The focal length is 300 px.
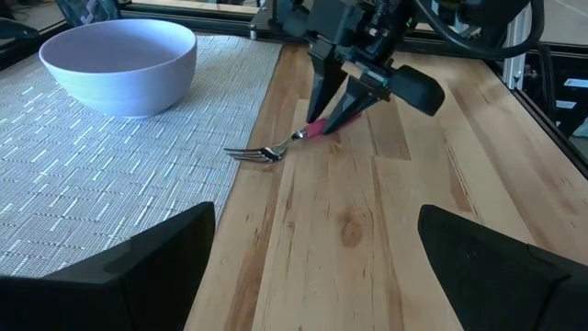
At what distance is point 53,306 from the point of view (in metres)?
0.04

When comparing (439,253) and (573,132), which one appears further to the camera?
(573,132)

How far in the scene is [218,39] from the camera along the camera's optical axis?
0.54 meters

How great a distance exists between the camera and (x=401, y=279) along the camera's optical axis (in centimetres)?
21.7

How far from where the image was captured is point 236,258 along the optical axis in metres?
0.22

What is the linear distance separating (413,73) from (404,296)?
18.0 cm

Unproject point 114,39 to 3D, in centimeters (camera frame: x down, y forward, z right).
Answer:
(-15.8, 36.3, -22.4)

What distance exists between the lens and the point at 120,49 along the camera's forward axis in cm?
37.0

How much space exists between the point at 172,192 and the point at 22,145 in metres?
0.18

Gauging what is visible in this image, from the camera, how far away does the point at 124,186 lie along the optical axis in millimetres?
269

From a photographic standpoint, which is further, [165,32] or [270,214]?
[165,32]

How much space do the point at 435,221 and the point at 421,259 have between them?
15.2 centimetres

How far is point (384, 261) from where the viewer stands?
227 millimetres

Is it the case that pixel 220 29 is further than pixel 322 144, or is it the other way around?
pixel 220 29

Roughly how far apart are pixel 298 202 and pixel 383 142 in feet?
0.44

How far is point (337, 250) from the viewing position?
232 mm

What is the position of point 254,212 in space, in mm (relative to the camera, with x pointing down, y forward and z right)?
(38, 256, -35)

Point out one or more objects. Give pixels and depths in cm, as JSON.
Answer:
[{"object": "steel-tined fork", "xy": [287, 144], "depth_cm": 32.3}]
